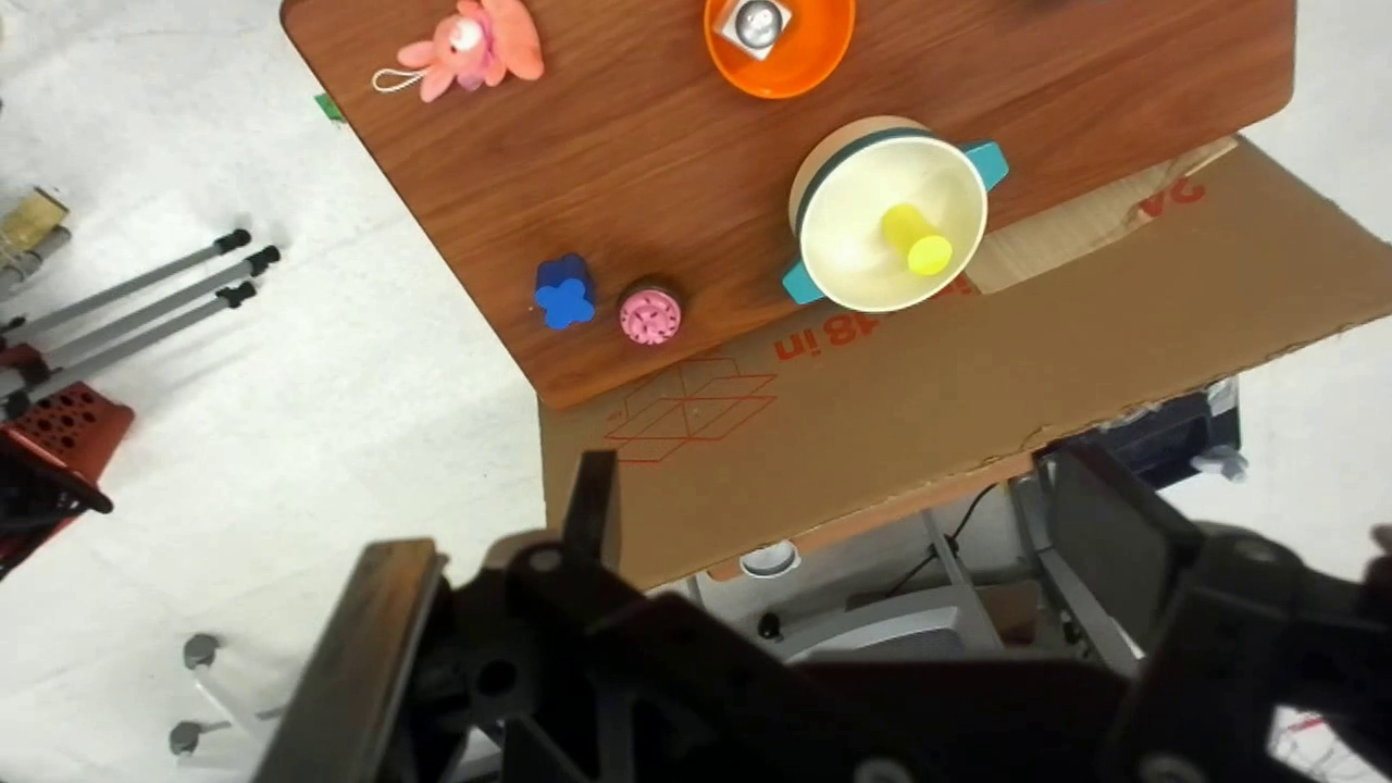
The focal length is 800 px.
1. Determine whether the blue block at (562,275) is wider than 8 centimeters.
No.
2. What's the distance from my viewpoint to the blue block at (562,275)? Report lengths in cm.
55.5 centimeters.
